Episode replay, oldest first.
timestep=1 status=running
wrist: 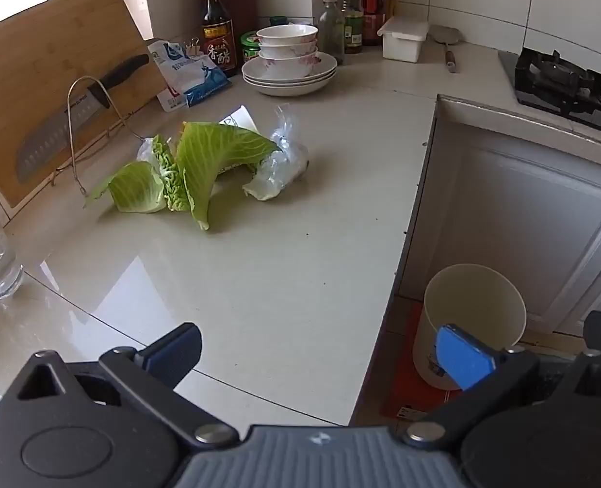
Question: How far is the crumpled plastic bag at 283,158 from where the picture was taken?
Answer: About 40.1cm

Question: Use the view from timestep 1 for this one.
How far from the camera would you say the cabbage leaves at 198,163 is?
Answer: About 38.2cm

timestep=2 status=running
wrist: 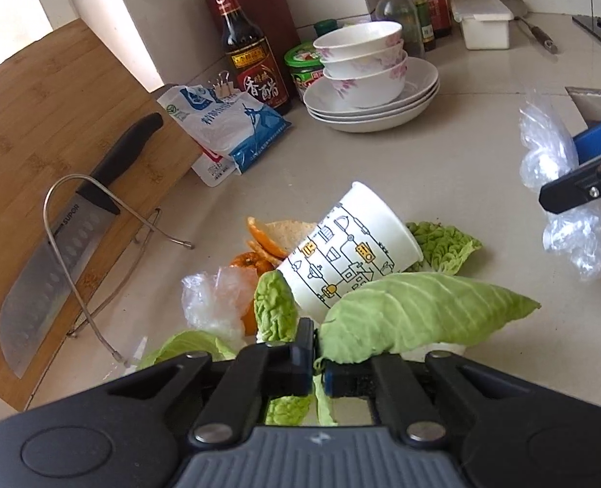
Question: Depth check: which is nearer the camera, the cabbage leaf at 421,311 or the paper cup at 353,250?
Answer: The cabbage leaf

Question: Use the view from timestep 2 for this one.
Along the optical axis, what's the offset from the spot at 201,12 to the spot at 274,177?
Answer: About -8.7cm

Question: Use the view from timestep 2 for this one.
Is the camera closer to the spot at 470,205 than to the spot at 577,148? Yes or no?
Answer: No

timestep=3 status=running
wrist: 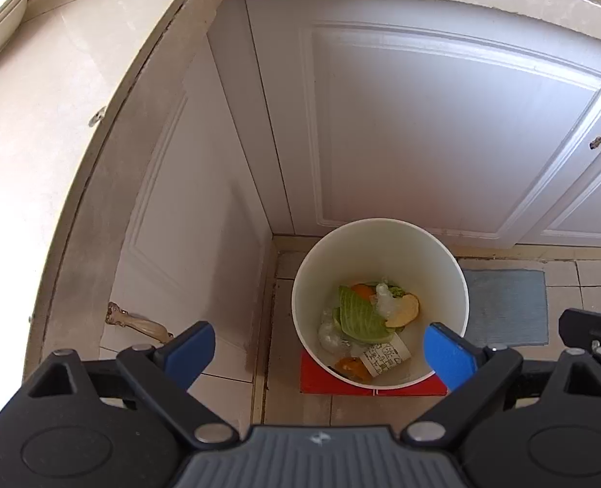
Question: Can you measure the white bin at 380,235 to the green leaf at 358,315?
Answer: About 20.3cm

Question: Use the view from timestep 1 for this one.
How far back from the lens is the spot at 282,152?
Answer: About 40.1cm

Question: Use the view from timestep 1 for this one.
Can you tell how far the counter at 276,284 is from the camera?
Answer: About 33.5cm

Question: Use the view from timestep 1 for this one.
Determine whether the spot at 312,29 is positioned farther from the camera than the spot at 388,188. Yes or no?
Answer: Yes

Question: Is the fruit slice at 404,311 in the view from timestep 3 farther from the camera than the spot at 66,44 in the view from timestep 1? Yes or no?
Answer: Yes

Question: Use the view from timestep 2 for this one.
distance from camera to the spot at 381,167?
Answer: About 37.3cm

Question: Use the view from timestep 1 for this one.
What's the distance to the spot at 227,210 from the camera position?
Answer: About 41.3cm

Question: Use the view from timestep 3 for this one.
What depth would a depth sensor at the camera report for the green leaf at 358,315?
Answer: About 67.6cm

